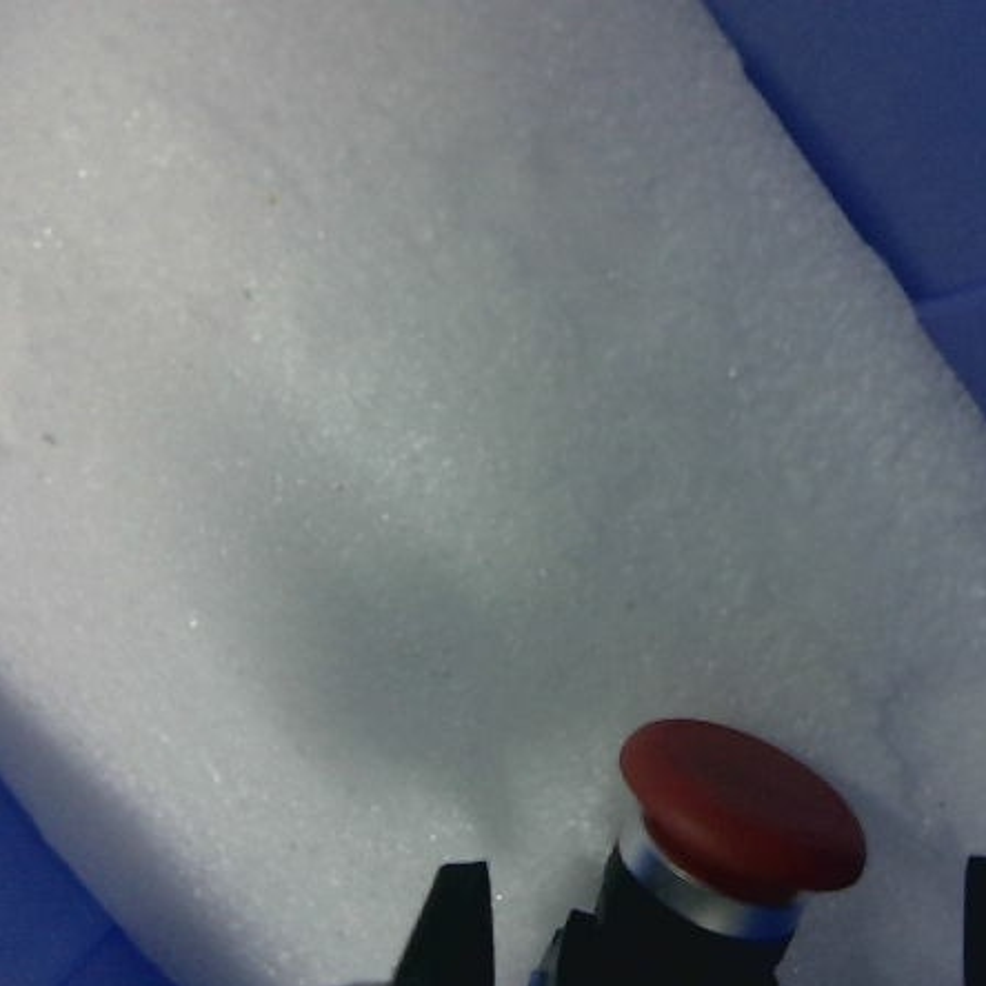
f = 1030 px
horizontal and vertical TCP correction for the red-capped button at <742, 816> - right: 0.1 cm, up: 2.1 cm
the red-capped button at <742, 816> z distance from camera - 14.2 cm
